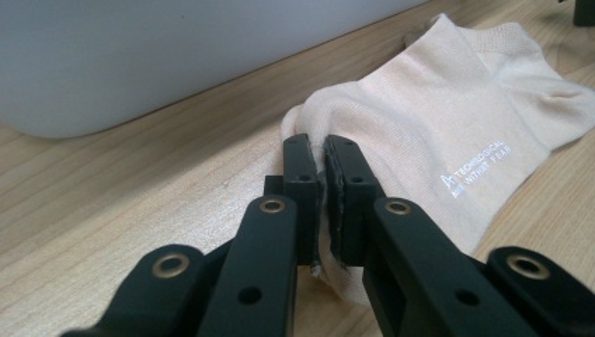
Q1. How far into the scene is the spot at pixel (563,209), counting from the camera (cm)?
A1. It's 14.0 cm away.

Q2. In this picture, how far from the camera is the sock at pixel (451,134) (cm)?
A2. Roughly 13.8 cm from the viewpoint.

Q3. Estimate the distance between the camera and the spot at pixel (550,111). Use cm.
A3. Roughly 15.4 cm from the viewpoint.

